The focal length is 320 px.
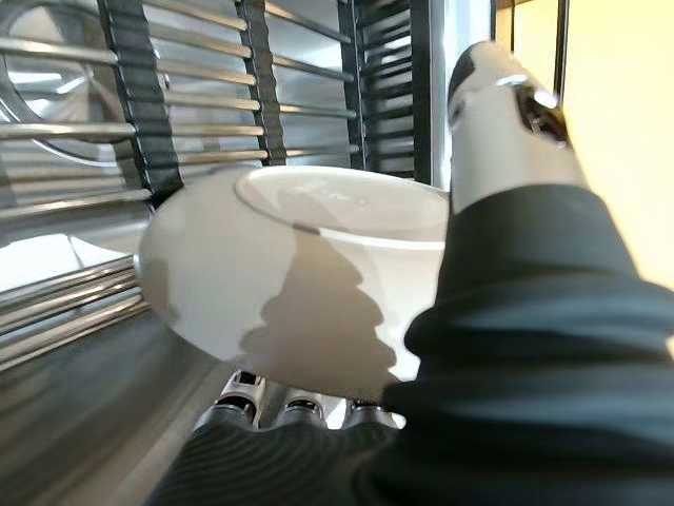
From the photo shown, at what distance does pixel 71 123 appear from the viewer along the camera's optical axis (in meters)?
0.14

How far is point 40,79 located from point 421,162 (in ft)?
0.84

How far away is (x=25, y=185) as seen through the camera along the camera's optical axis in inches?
5.09

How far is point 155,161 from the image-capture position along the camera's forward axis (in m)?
0.17

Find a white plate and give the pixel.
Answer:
(284, 286)

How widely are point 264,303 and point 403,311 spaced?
3.7cm

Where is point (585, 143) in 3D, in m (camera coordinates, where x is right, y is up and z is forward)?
(0.258, 0.114, 0.325)

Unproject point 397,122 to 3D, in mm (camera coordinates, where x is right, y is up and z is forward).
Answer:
(65, 127, 305)

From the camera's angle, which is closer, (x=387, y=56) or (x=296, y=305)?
(x=296, y=305)

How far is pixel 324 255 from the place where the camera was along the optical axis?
9.0 cm

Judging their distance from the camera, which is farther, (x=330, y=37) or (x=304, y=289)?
(x=330, y=37)

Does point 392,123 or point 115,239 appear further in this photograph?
point 392,123

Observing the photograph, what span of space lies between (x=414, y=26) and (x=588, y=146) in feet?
0.71

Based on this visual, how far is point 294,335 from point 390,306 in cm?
2.7

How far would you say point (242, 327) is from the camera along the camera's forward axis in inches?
3.46

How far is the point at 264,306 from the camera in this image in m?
0.09

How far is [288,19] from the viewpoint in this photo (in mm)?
230

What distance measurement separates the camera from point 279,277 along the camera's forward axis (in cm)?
8.9
